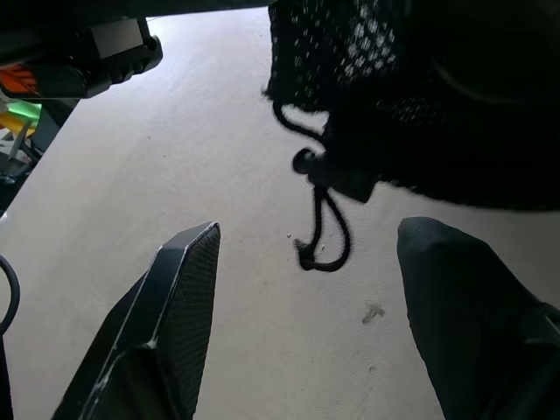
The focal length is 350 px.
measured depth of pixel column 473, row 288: 6.4 centimeters
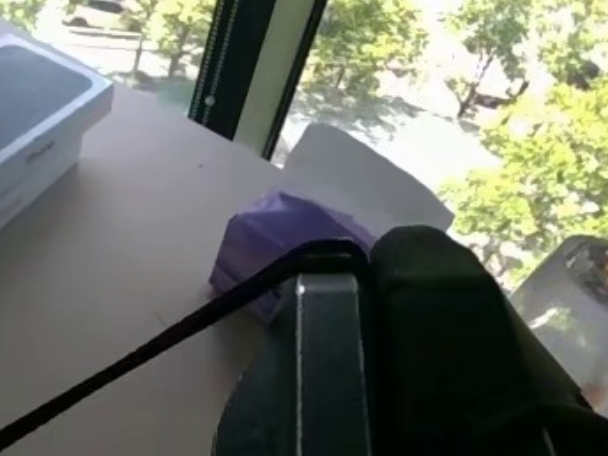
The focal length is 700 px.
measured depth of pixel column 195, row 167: 51.7 centimeters
